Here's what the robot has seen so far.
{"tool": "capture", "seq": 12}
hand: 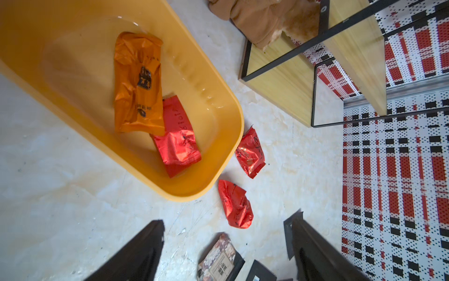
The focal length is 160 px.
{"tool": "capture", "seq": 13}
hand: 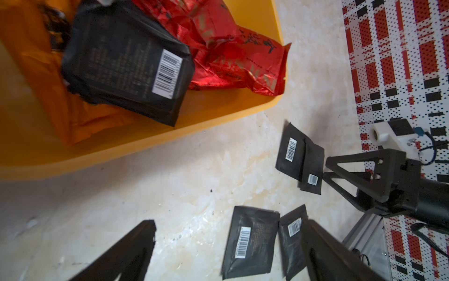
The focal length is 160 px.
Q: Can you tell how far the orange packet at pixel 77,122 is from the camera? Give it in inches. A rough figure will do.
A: I'd estimate 5 in.
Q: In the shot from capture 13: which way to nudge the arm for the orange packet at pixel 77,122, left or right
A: Left, judging by the image.
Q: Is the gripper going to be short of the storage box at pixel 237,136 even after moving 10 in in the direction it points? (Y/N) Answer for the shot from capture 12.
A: N
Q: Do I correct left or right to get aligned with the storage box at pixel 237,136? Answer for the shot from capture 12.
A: For the storage box at pixel 237,136, it's right.
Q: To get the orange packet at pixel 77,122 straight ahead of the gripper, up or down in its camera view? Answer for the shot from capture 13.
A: Up, in the image.
